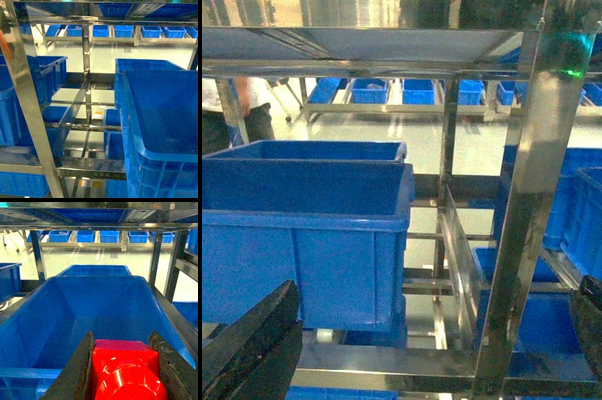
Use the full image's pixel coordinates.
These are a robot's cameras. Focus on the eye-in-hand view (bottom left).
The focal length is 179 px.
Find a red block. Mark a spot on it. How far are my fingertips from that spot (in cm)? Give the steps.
Where the fingertips would meet: at (121, 338), depth ≈ 10.1 cm
Red block: at (125, 371), depth ≈ 7.0 cm
Ahead = object depth − fingertip depth = 7.0 − 10.1 = -3.1 cm
Right of the fingertips ≈ -0.1 cm
Down from the fingertips ≈ 0.6 cm
Total distance = √(ahead² + right² + down²) = √((-3.1)² + (-0.1)² + 0.6²) = 3.2 cm
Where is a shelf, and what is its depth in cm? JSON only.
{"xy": [174, 266], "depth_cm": 97.0}
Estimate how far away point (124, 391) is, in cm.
6.3
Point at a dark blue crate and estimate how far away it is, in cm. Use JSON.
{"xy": [94, 315], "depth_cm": 68.9}
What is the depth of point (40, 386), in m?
0.24
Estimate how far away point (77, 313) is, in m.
0.69
